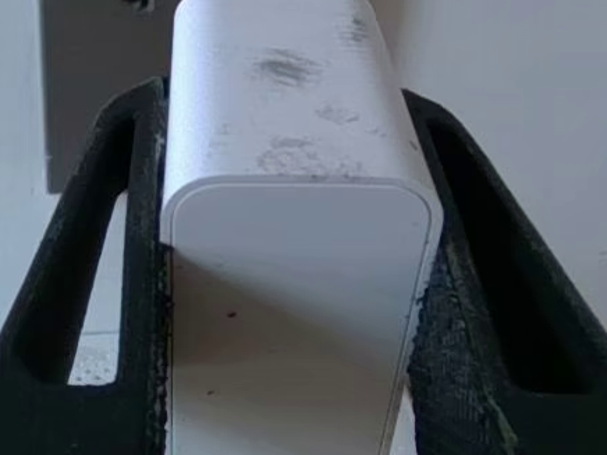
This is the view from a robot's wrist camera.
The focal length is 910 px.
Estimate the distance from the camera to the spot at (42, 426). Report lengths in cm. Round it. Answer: 8
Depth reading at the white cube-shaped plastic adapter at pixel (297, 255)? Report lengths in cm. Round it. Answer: 10
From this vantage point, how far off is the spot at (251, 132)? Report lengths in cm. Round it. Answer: 10
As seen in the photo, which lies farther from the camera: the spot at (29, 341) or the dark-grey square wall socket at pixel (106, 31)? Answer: dark-grey square wall socket at pixel (106, 31)
